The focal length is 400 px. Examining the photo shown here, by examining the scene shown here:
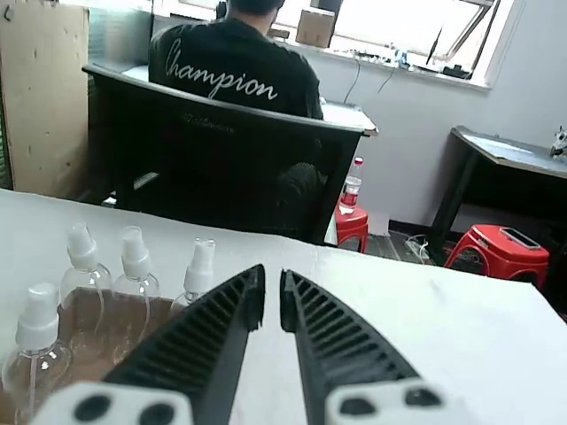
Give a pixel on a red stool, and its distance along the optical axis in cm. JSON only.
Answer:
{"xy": [500, 251], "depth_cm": 168.2}

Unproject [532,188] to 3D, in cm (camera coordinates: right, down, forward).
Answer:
(138.3, -14.3, 229.0)

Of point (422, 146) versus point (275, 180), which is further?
point (422, 146)

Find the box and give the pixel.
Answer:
(94, 309)

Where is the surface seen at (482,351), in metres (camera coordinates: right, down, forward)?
(0.252, 0.182, 0.527)

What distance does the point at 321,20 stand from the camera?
204.3 centimetres

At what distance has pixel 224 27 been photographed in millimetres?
845

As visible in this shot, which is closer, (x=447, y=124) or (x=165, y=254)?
(x=165, y=254)

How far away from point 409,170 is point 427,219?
0.35 metres

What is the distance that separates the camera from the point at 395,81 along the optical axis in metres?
2.26

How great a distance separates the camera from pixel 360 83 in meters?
2.27

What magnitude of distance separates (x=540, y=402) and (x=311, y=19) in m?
1.99

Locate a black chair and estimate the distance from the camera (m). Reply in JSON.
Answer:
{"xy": [222, 150], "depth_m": 0.755}

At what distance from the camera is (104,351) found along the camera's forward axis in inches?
15.42

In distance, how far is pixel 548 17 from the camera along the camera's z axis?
6.972 ft

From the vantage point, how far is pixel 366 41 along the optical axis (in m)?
2.27

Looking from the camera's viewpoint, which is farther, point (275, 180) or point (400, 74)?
point (400, 74)

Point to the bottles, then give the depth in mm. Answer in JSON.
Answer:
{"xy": [81, 274], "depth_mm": 340}

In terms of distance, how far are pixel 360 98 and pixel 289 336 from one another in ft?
6.69

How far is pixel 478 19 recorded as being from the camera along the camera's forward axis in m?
2.20

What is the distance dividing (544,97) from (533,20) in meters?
0.43
